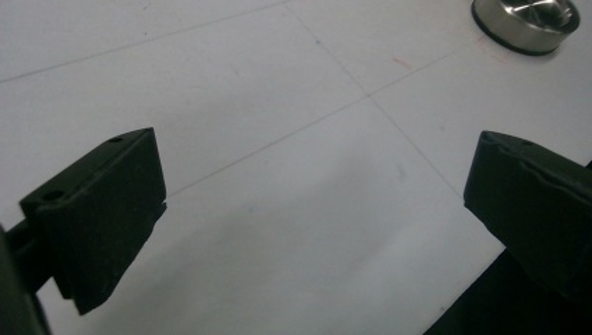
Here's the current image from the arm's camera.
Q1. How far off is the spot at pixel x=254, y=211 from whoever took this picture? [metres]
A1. about 0.135 m

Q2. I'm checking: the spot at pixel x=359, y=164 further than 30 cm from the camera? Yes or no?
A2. no

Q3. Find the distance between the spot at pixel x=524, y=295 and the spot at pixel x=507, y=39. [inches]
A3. about 7.2 in

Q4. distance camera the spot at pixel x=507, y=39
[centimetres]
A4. about 22.3 cm

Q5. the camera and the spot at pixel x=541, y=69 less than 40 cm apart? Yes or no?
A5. yes

